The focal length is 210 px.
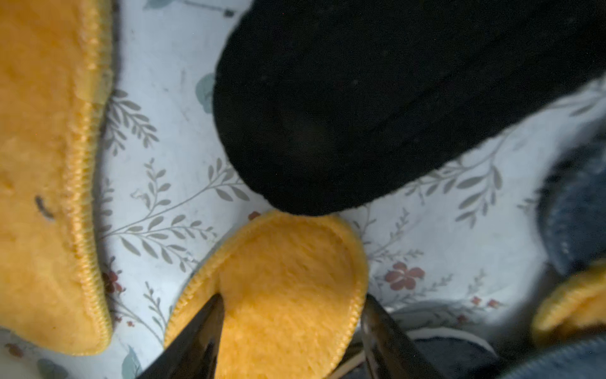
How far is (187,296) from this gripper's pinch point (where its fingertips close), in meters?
0.050

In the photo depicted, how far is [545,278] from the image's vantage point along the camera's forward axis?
8.2 cm

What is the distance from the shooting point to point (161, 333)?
113 millimetres

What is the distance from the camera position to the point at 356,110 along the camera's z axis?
6.3 centimetres

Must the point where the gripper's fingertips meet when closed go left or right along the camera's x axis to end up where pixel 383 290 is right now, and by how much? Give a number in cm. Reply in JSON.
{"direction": "right", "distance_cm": 3.8}

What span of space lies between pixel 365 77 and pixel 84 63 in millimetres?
89

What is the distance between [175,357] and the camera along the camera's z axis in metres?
0.062

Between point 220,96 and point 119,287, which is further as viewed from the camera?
point 119,287

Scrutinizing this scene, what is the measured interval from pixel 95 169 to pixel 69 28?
1.84 inches

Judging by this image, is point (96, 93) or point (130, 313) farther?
point (130, 313)

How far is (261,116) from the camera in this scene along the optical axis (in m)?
0.064

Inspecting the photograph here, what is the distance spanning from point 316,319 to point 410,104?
8.3 cm

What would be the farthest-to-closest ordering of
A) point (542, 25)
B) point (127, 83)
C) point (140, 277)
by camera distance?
point (140, 277)
point (127, 83)
point (542, 25)

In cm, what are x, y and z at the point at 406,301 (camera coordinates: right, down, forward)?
(4.9, 4.7, 9.2)

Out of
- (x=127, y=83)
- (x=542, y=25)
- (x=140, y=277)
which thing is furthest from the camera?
(x=140, y=277)

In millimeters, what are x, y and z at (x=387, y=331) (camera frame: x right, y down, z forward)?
(32, 46, 72)

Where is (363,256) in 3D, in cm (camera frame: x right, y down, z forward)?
(2.7, 2.6, 8.4)

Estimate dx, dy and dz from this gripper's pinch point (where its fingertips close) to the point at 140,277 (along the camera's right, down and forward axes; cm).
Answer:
(-7.5, -0.9, 0.8)

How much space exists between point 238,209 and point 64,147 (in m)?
0.063

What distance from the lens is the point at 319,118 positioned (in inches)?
2.56

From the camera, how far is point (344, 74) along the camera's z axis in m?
0.060

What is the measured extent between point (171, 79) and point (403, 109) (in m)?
0.077

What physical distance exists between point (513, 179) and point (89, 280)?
171 mm

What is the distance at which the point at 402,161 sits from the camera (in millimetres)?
66

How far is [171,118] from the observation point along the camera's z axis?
7.8 centimetres

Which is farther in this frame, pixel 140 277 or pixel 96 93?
pixel 140 277

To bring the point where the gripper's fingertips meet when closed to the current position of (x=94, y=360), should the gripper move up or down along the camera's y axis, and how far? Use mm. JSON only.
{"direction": "down", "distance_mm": 46}
